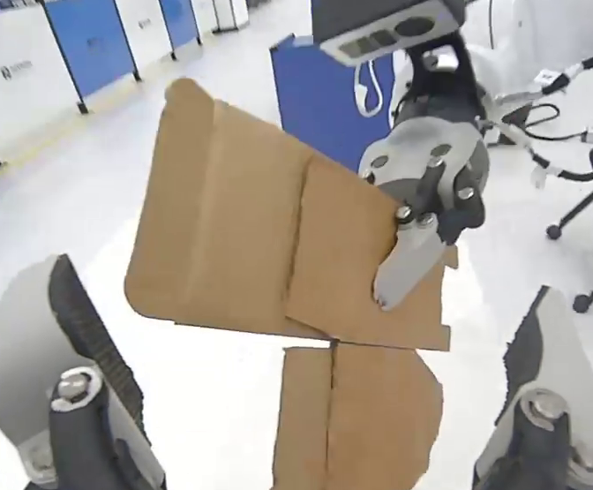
Distance from camera: which is greater, the point at (338,485) or the point at (228,22)?
the point at (228,22)
What depth would a depth sensor at the camera report for the point at (209,72) (cm)?
roughly 512.2cm
What's the spatial distance between the point at (409,176) and the point at (338,485) (cm)?
roughly 16.3cm
farther from camera: the point at (325,359) or the point at (409,176)?
the point at (409,176)
Find the real distance, not the image one, between the point at (325,359) and the point at (489,245). [cm]
roughly 170.8cm
Which has more distance from the camera: the point at (489,245) or the point at (358,248)?
the point at (489,245)
Straight-line distance, the point at (358,248) to the point at (209,72) (cm)?
roughly 542.8cm
